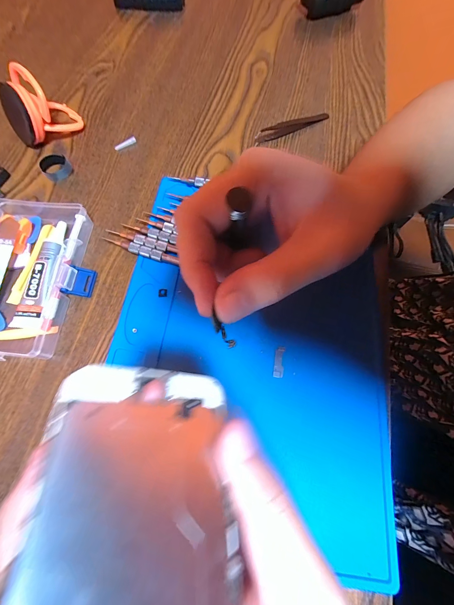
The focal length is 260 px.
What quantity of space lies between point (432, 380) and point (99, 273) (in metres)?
0.444

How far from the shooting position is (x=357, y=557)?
0.176m

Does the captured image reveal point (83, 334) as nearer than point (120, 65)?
Yes

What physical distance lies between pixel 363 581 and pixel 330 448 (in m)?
0.075

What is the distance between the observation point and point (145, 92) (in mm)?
347

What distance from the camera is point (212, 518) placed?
0.293 feet

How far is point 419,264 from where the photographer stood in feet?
2.051

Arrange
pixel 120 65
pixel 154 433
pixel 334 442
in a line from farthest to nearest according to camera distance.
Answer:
pixel 120 65, pixel 334 442, pixel 154 433

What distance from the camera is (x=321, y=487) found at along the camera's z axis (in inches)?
7.59

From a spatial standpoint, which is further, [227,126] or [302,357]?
[227,126]

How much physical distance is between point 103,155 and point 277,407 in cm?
33.2

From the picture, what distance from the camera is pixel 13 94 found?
26.5 cm

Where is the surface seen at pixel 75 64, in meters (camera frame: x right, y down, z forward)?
(-0.219, -0.344, 0.374)

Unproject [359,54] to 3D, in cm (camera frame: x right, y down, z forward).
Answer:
(20.0, -37.5, 39.3)

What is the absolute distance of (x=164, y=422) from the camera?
0.103 meters

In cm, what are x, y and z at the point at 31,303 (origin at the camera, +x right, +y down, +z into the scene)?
(-16.8, 0.1, 22.3)

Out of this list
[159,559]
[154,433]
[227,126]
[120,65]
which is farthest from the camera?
[120,65]

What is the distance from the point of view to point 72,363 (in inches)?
8.56

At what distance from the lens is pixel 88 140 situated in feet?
1.033

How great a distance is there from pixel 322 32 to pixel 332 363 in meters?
0.525

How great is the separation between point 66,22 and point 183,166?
370 mm

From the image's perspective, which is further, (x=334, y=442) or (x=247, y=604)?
(x=334, y=442)

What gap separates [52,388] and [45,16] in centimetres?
58.9
